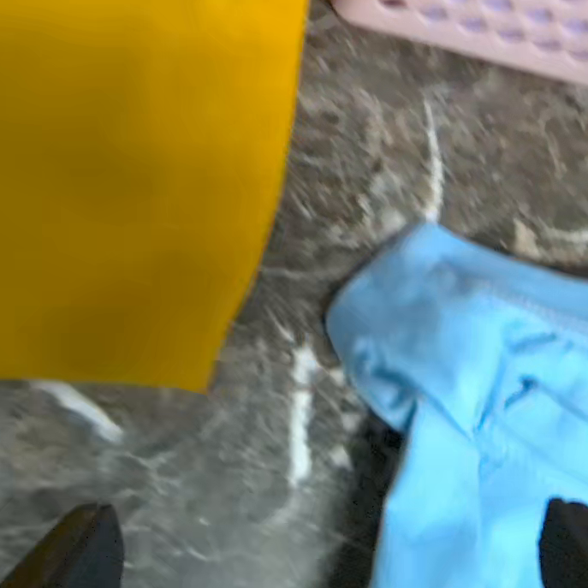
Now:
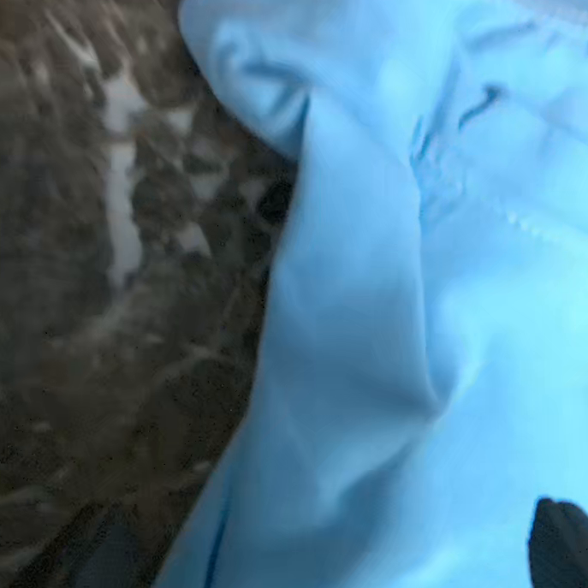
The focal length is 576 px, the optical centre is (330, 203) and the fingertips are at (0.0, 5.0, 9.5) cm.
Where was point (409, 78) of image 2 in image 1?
[473, 378]
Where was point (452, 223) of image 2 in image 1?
[499, 476]
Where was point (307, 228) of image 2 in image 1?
[407, 481]
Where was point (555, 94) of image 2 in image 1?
[569, 384]
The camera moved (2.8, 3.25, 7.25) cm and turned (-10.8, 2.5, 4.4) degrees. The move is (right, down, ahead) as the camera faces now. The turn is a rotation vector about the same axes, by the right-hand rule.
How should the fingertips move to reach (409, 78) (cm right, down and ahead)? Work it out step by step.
In image 1: (473, 378)
Lens distortion: small, but non-square pixels can throw off triangulation
Depth by eye ≈ 12.0 cm
Right of the camera ≈ 1.7 cm
Down from the camera ≈ -2.4 cm
From the fingertips = (right, down, depth) − fingertips = (1.7, -2.4, 12.0) − (0.0, 5.0, 9.5) = (1.7, -7.4, 2.5) cm
Is that point where the fingertips would close? no
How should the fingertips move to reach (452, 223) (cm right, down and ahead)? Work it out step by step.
In image 1: (499, 476)
Lens distortion: small, but non-square pixels can throw off triangulation
Depth by eye ≈ 12.2 cm
Right of the camera = (x − centre x) × depth ÷ focal length = (452 − 330) × 12.2 ÷ 576 = 2.6 cm
Down from the camera = (y − centre y) × depth ÷ focal length = (223 − 203) × 12.2 ÷ 576 = 0.4 cm
From the fingertips = (right, down, depth) − fingertips = (2.6, 0.4, 12.2) − (0.0, 5.0, 9.5) = (2.6, -4.6, 2.7) cm
Is that point where the fingertips would close? no
